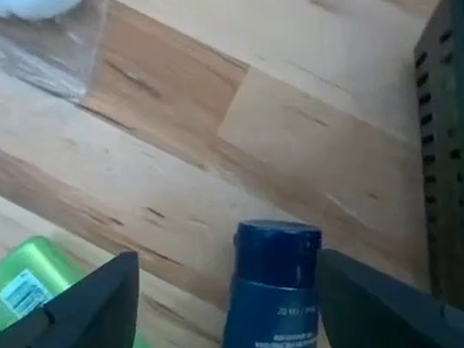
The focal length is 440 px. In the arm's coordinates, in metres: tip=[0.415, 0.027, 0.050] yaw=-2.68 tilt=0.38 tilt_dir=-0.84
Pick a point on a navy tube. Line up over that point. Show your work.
Navy tube: at (272, 325)
Where the gripper would land: (236, 247)
Gap right in the picture ≈ 0.012 m
Gap up in the picture ≈ -0.024 m
Picture right, in the arm's axes = (cos(yaw), sin(yaw)) = (cos(-2.68), sin(-2.68)) = (-0.895, -0.445)
Picture up, in the arm's axes = (-sin(yaw), cos(yaw)) = (0.445, -0.895)
Move = gap right × picture right + gap up × picture up = 0.012 × (-0.895, -0.445) + (-0.024) × (0.445, -0.895) = (-0.021, 0.016) m
Goal = tip + move = (0.415, 0.027) + (-0.021, 0.016) = (0.394, 0.043) m
Distance to move = √((-0.021)² + 0.016²) = 0.026 m
Lined up before moving (within 0.02 m)? 0.026 ≥ 0.02, so no
